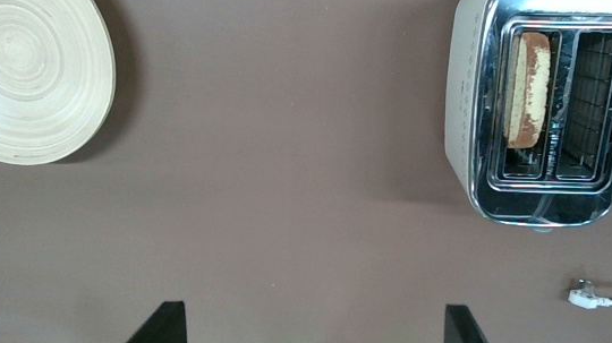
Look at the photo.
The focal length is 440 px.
- Give an estimate of the overall length of the bread.
- 10.1 centimetres
- How much distance separates the camera from the toaster?
- 40.4 centimetres
- What depth would a depth sensor at the camera report for the plate?
- 57.9 centimetres
